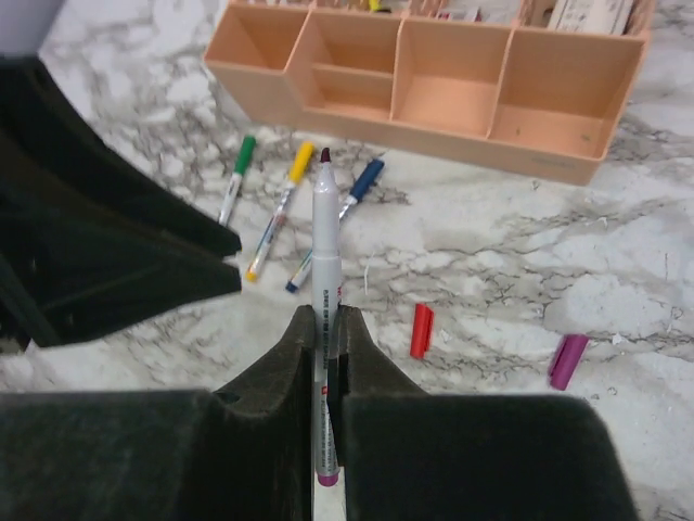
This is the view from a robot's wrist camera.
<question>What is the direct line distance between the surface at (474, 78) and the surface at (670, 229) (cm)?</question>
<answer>Looks like 19.0 centimetres.</answer>
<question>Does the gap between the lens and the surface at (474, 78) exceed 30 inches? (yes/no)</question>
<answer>no</answer>
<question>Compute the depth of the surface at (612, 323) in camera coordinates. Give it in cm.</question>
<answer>30.8 centimetres or so.</answer>
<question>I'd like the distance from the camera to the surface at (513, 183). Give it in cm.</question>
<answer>35.3 centimetres or so.</answer>
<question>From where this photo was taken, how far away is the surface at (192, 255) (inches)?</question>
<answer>Looks like 7.3 inches.</answer>
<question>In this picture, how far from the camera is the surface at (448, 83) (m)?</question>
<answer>The depth is 0.363 metres.</answer>
